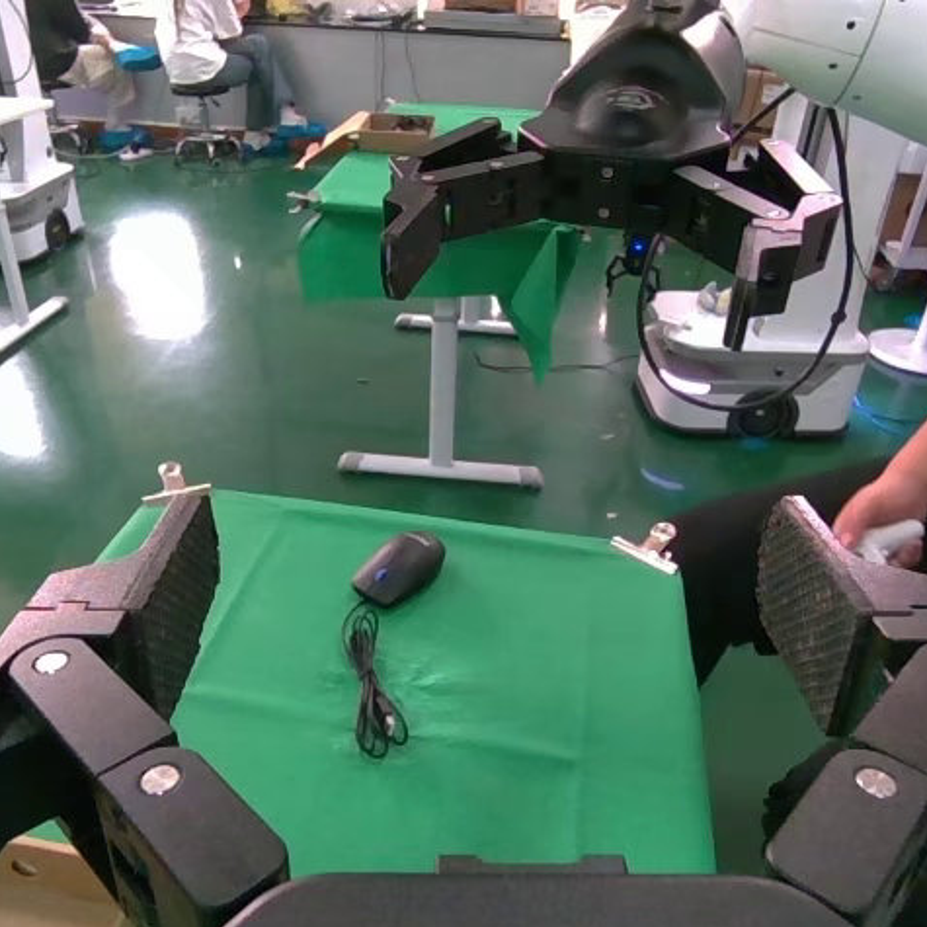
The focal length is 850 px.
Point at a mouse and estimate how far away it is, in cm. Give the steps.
Location: (399, 570)
Edges: (366, 603), (434, 535)
Size in pixels = √((434 - 366)² + (603 - 535)²) = 96 px
Real size ≈ 9.8 cm
Depth = focal length × real size / size in pixels = 850 × 9.8 / 96 = 86.8 cm
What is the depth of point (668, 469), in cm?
246.6
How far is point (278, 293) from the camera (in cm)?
340.5
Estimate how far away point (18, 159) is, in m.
3.60
